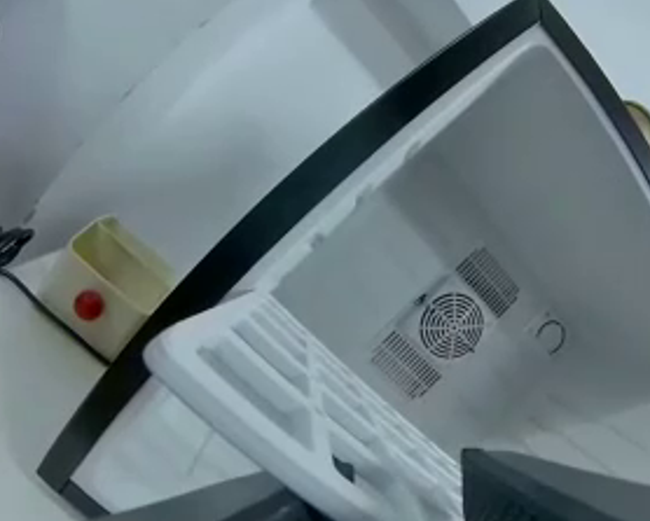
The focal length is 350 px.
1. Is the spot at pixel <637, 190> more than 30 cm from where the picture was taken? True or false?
false
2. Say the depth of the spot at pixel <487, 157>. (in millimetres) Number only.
298
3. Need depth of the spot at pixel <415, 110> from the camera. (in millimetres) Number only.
171
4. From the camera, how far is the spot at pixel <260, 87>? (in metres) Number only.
0.598
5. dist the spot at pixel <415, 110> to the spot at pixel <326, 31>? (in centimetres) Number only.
55.4
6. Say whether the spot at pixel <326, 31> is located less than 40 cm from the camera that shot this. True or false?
false
